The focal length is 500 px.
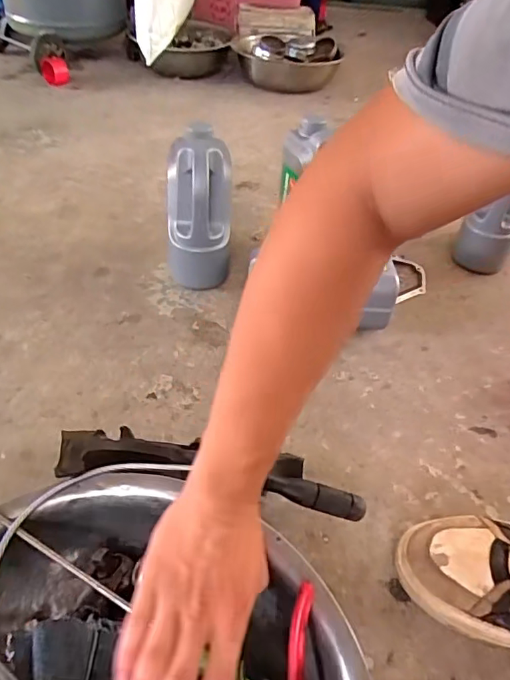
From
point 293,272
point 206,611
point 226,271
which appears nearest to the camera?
point 293,272

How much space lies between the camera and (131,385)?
2.098 ft

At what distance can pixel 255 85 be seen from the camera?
5.133 ft

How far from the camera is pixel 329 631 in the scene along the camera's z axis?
1.167ft

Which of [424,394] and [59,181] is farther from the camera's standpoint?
[59,181]

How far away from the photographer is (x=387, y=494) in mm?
557

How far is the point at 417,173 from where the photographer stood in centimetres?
23.9

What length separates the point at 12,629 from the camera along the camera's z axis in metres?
0.422

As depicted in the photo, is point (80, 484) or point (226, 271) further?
point (226, 271)

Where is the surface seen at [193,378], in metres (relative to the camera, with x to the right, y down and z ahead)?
(-0.081, 0.051, 0.658)

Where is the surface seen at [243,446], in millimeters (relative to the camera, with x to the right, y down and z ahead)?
(-8, 73, 342)

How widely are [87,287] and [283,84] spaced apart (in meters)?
1.146

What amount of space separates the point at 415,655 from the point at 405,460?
0.205 meters

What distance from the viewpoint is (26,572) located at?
0.429 meters

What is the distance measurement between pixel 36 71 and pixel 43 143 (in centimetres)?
48.1

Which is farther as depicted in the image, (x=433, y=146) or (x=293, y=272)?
(x=293, y=272)

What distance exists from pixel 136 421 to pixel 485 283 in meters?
0.620

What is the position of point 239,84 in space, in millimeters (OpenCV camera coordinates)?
(-50, -823, 1604)

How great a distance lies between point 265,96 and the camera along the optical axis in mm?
1579

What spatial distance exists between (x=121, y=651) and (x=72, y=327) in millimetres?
479

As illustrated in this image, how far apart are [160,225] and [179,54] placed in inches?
34.73

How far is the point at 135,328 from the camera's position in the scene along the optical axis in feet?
2.372

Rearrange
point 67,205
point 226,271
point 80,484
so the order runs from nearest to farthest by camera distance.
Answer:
point 80,484
point 226,271
point 67,205
